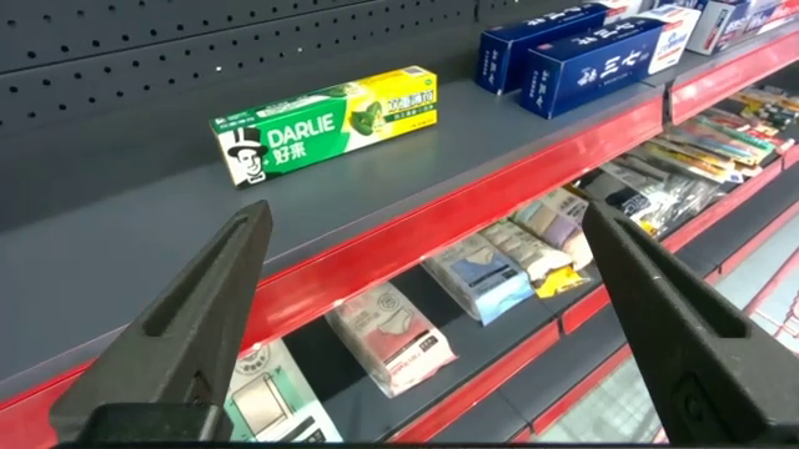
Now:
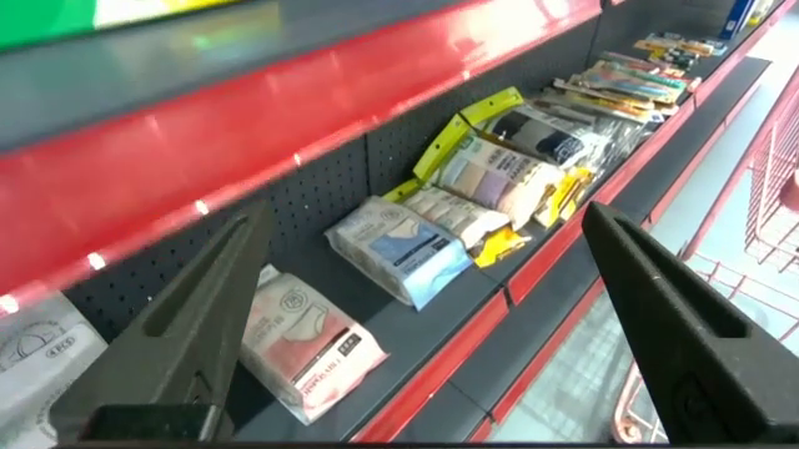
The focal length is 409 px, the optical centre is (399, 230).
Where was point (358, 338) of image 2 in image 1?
[436, 340]
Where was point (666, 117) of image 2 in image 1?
[745, 178]
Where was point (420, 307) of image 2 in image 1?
[485, 323]
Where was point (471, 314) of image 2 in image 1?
[527, 336]
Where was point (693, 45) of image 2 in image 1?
[794, 102]
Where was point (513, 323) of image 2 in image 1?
[563, 350]
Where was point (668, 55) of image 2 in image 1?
[763, 111]
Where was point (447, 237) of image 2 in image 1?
[516, 268]
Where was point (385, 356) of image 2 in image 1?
[454, 357]
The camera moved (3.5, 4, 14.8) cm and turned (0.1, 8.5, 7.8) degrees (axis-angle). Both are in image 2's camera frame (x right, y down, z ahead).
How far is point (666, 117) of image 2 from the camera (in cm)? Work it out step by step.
Same point in image 1: (745, 178)
Lens distortion: small
With the camera's turn undone = (745, 178) rotated by (-0.1, -8.5, -7.8) degrees = (643, 146)
Shift in y = 146 - 117 = 29 px
Pixels from centre = 146 - 230 = -84 px
Depth = (focal length · move down - pixels from centre · move ahead) / shift = (409 · 4 - (-84) · 14.8) / 29 = (1636 - (-1243.2)) / 29 = 2879.2 / 29 = 99.3 cm
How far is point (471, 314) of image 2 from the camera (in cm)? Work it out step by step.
Same point in image 1: (527, 336)
Lens distortion: small
With the camera's turn undone = (527, 336) rotated by (-0.1, -8.5, -7.8) degrees = (476, 319)
Shift in x = 476 - 471 = 5 px, too small to triangulate
Depth by eye ≈ 58.8 cm
